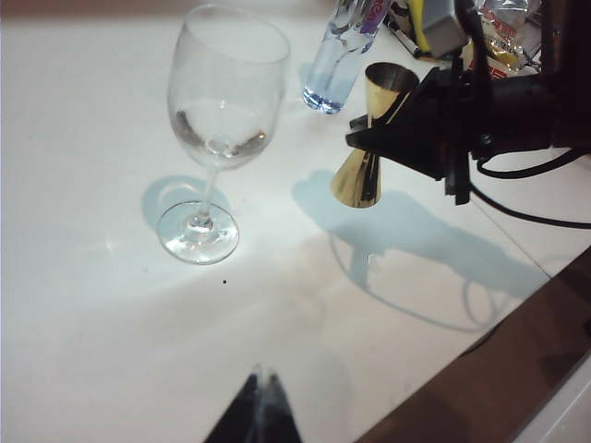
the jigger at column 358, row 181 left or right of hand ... right
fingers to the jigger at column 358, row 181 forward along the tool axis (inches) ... 12
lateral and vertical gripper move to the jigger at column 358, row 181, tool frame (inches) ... 2 right / 3 down
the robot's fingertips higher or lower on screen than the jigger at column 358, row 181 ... lower
